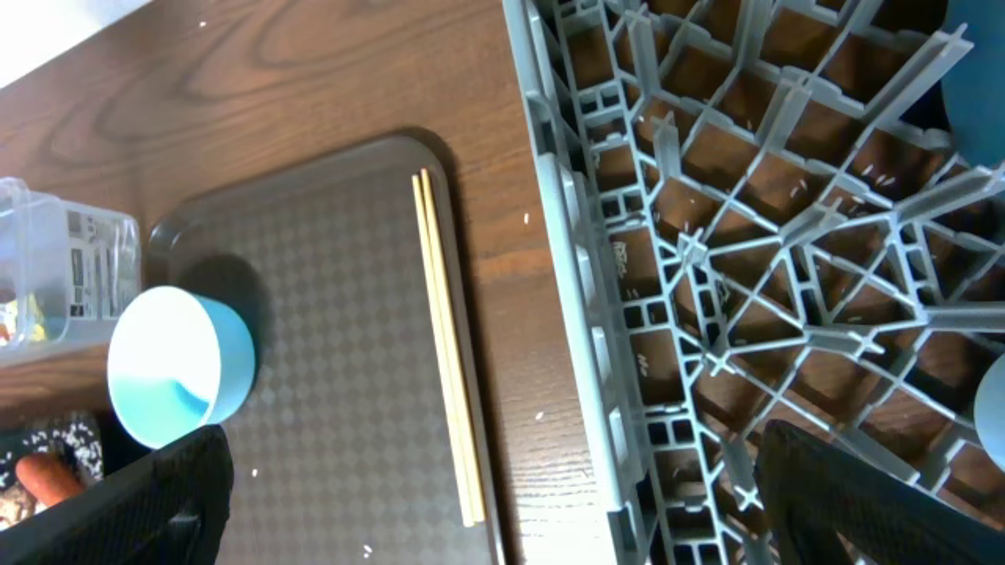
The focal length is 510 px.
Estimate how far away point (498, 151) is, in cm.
35.0
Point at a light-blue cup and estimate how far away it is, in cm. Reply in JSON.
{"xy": [182, 347], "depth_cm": 42.6}
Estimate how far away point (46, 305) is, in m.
0.379
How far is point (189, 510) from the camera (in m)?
0.071
